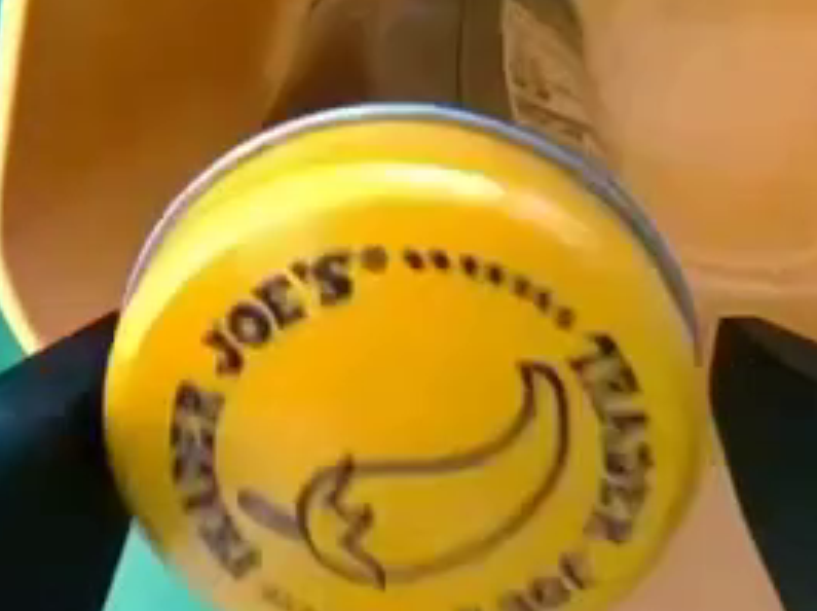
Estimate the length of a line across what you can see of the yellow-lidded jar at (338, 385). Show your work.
Physical size ≈ 4.6 cm
Endpoints: (106, 385), (695, 385)
Apparent size = 695 − 106 = 589 px
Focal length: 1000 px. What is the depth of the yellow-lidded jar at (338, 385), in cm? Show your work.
Depth = focal length × physical size ÷ apparent size = 1000 × 4.6 ÷ 589 = 7.8 cm
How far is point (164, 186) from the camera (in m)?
0.143
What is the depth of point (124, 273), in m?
0.130
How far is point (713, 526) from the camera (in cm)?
14.4
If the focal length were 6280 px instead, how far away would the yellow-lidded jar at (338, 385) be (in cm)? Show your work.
Depth = focal length × physical size ÷ apparent size = 6280 × 4.6 ÷ 589 = 49.0 cm
